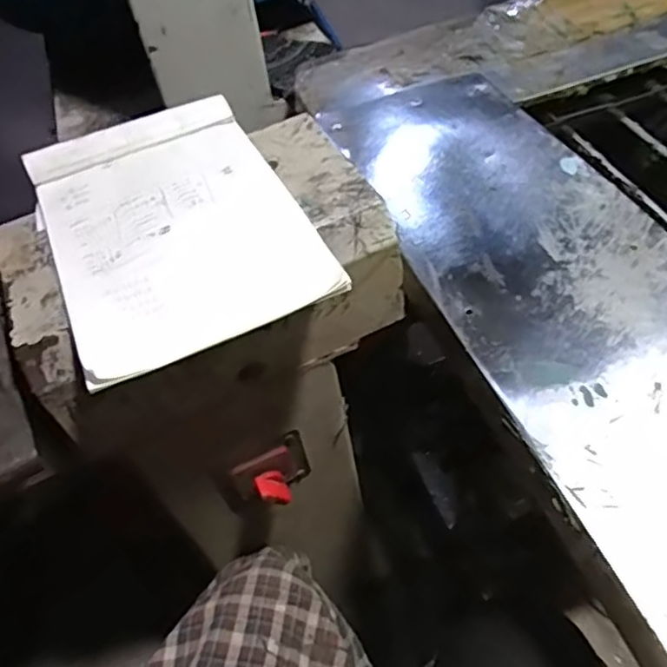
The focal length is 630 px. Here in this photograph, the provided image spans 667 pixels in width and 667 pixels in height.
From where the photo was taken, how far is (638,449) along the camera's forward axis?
16.45 inches

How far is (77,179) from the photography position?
55.8 centimetres

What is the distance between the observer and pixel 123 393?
0.480 metres

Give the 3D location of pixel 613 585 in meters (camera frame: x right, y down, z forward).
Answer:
(0.167, 0.150, 0.377)

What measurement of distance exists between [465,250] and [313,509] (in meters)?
0.362

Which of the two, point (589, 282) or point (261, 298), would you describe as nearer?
point (261, 298)

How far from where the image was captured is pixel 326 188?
0.519 m

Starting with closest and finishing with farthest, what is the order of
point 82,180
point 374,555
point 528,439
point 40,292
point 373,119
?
point 528,439 < point 40,292 < point 82,180 < point 373,119 < point 374,555

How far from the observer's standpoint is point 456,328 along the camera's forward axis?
0.500 meters

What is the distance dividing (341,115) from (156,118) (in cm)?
21.9

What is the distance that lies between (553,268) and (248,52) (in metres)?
0.502

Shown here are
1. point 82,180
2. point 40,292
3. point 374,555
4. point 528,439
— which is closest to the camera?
point 528,439

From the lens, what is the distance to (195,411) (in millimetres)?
542

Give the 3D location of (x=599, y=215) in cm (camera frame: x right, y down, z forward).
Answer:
(23.3, -10.3, 55.6)

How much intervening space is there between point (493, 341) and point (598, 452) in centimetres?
11.2

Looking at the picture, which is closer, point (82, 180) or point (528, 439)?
point (528, 439)

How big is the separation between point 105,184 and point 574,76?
20.75 inches

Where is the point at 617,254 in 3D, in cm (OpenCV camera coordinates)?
(23.5, -6.5, 52.3)

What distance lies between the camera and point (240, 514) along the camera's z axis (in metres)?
0.677

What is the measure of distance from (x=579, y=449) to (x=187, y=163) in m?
0.392

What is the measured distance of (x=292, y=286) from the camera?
17.43 inches

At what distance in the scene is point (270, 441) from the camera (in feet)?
2.038

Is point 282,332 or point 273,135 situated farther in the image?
point 273,135
